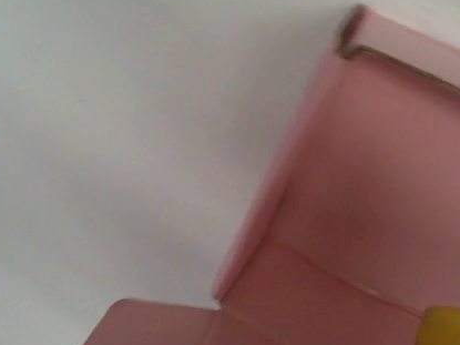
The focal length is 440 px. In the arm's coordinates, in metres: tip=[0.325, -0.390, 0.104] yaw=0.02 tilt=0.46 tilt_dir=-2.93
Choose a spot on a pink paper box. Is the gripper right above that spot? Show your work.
Pink paper box: at (408, 193)
Spot straight below the gripper: (304, 163)
Offset right in the picture ≈ 0.034 m
Offset up in the picture ≈ -0.003 m
Picture right, in the arm's axes = (cos(yaw), sin(yaw)) = (cos(0.02), sin(0.02)) = (1.000, 0.020)
Picture up, in the arm's axes = (-sin(yaw), cos(yaw)) = (-0.020, 1.000)
Move = offset right * picture right + offset up * picture up = 0.034 * (1.000, 0.020) + (-0.003) * (-0.020, 1.000) = (0.034, -0.002) m
New position = tip + move = (0.325, -0.390) + (0.034, -0.002) = (0.359, -0.392) m
Length of the move = sqrt(0.034^2 + (-0.002)^2) = 0.034 m
Lined up (within 0.02 m)? 0.034 >= 0.02, so no
